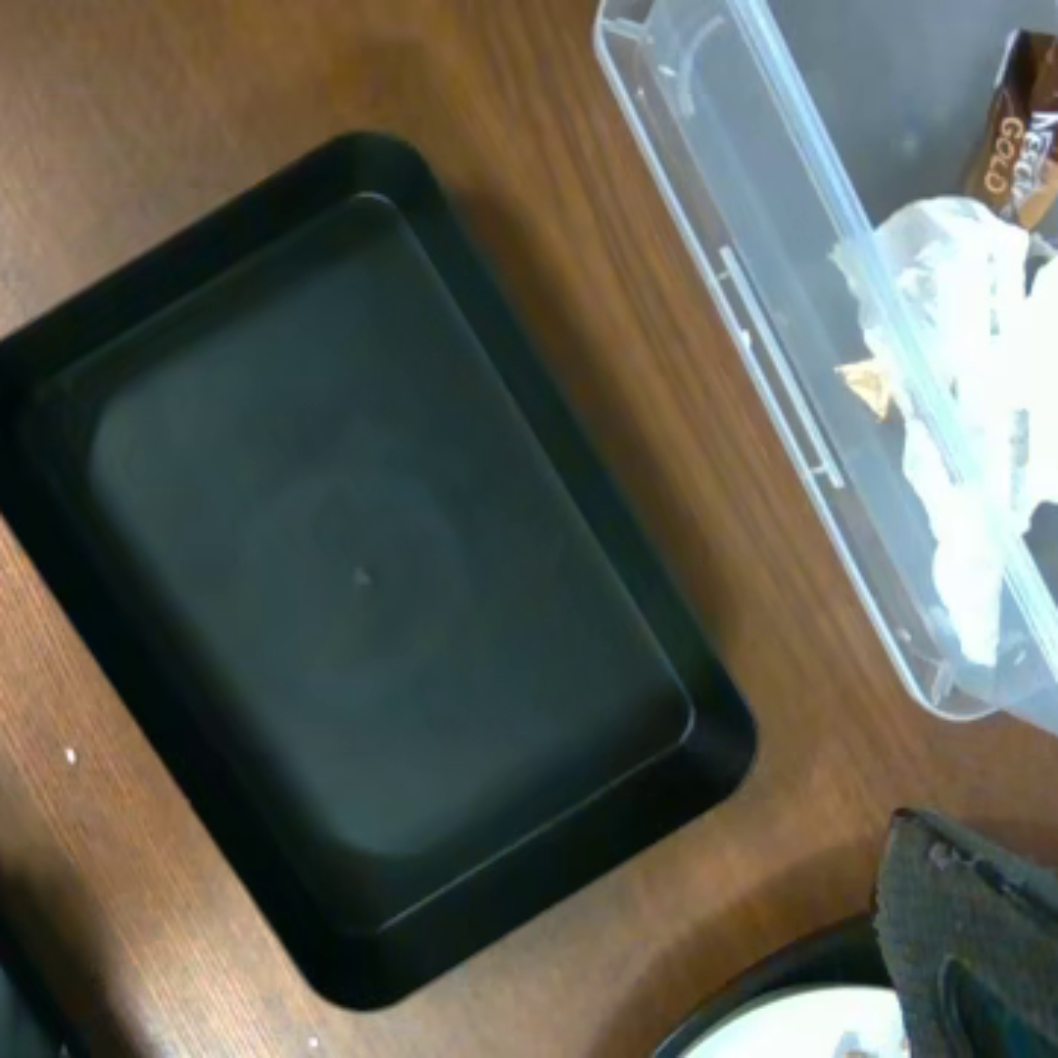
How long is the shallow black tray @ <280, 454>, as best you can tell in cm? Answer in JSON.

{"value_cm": 27.9}

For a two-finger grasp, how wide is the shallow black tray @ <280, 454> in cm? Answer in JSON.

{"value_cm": 19.7}

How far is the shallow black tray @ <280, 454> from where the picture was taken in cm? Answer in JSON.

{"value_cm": 36.5}

